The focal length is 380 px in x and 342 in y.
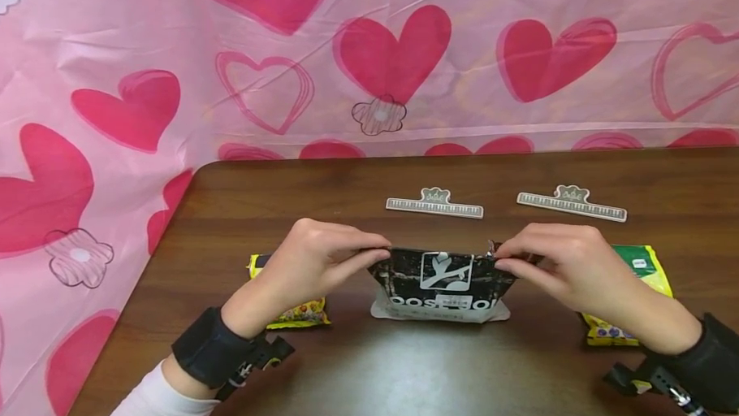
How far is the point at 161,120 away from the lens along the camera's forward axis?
22.41 inches

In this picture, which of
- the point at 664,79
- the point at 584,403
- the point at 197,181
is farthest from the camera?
the point at 197,181

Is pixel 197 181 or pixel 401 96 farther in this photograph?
pixel 197 181

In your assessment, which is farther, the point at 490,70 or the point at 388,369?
the point at 490,70

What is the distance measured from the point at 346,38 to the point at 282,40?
8.5 centimetres

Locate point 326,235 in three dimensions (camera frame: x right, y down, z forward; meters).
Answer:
(-0.038, 0.027, 0.334)

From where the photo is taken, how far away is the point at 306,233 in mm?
334

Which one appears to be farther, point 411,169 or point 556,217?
point 411,169

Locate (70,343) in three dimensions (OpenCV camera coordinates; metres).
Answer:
(-0.331, 0.167, 0.423)

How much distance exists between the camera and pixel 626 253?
0.496 meters

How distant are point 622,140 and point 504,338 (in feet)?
1.434

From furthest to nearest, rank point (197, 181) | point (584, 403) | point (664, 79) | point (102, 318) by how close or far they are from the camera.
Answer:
point (197, 181) → point (664, 79) → point (102, 318) → point (584, 403)

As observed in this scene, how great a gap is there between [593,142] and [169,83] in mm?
676

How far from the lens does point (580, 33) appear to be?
1.625 feet

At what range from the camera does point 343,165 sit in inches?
26.98

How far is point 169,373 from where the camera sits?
0.328 meters

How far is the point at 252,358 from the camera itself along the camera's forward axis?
0.351 metres

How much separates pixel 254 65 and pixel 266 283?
0.363 metres

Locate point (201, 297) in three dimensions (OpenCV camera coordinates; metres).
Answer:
(-0.235, 0.139, 0.531)

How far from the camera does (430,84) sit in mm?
563

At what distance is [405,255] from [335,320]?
17.7cm

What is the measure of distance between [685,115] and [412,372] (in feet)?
1.975

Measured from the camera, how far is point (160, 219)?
600 millimetres
